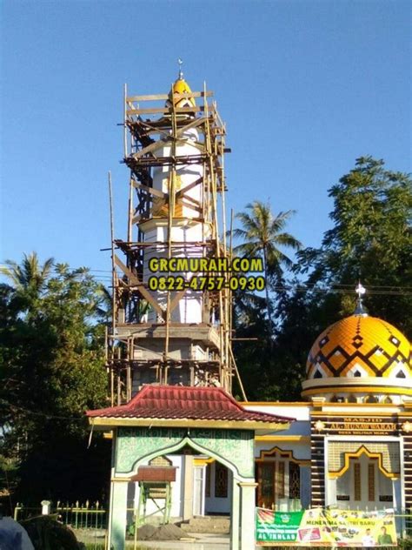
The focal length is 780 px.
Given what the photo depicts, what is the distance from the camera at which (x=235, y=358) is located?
137ft

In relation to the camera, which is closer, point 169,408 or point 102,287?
point 169,408

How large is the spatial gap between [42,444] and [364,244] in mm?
18441

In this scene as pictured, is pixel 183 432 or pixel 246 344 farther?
pixel 246 344

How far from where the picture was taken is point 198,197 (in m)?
29.1

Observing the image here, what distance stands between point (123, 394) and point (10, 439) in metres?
7.05

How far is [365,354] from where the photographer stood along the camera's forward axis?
2608 cm

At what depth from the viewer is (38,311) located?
34125mm

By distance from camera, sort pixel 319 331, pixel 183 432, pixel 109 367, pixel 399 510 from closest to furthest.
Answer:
pixel 183 432 → pixel 399 510 → pixel 109 367 → pixel 319 331

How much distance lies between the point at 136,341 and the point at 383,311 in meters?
14.9

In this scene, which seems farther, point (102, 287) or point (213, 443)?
point (102, 287)

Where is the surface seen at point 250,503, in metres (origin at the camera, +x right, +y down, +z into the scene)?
(0.79, 4.03, 13.80)

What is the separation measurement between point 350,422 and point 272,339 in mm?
20041

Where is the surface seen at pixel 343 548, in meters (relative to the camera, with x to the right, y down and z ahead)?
(2.82, 5.59, 15.98)

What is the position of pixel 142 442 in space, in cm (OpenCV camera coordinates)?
(-112, 297, 1387)

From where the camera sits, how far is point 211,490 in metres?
26.0

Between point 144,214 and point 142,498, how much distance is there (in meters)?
11.2

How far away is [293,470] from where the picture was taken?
24.6 meters

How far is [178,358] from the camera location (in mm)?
26391

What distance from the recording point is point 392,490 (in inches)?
944

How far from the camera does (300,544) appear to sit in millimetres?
15148

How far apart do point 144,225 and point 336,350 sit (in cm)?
831

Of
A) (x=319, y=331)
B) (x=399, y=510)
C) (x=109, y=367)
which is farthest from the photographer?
(x=319, y=331)
